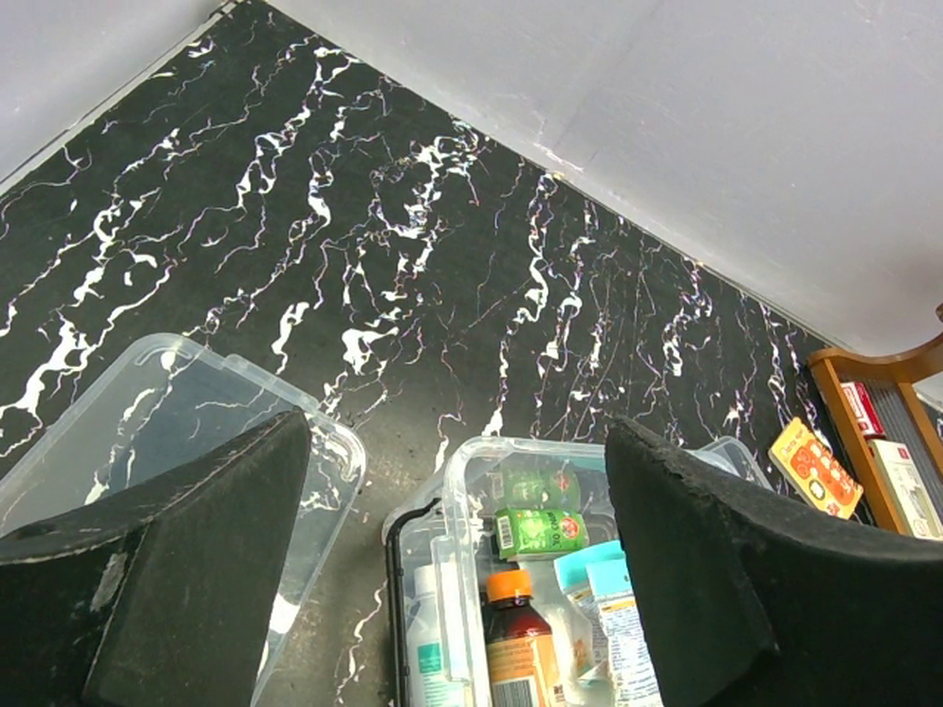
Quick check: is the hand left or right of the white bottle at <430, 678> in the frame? Right
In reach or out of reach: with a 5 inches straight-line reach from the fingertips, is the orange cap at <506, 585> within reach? Nope
